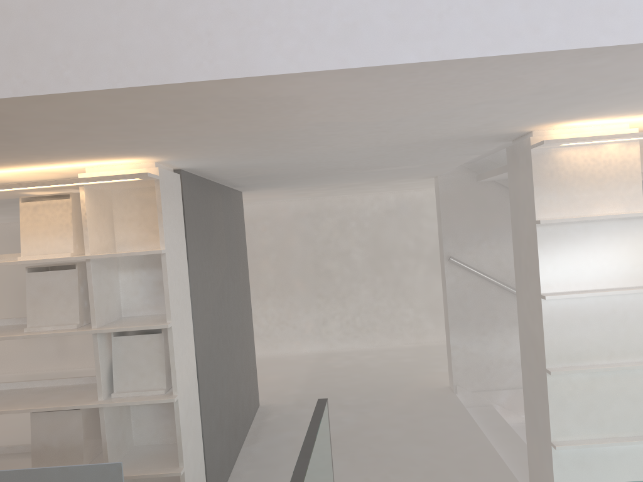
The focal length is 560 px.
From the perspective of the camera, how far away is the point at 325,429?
1.31 metres

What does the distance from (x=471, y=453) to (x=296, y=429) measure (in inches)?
51.0

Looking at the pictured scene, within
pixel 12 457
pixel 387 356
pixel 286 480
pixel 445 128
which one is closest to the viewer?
pixel 445 128

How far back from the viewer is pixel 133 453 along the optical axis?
2722 millimetres

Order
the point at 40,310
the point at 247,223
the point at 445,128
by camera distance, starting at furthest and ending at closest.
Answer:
the point at 247,223 > the point at 40,310 > the point at 445,128

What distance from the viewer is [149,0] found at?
126 cm

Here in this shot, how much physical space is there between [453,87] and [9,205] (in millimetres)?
3854

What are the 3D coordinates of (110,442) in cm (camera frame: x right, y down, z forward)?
(-97, 92, 256)

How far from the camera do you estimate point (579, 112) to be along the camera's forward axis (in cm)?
208

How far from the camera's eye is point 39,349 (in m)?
6.73

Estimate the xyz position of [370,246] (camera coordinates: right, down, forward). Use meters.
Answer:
(0.58, 0.07, 6.61)

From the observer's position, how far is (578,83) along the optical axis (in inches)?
62.7

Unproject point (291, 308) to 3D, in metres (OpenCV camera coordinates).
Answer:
(-0.36, 0.81, 6.65)

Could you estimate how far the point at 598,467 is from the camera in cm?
247

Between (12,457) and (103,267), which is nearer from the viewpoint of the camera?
(103,267)

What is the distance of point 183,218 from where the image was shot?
2812 mm

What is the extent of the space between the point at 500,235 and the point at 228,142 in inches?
123

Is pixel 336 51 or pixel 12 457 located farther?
pixel 12 457

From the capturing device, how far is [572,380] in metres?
2.46

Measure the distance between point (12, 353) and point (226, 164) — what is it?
17.7 feet

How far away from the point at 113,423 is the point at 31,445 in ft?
1.29

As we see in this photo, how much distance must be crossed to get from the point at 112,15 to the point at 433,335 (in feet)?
19.3
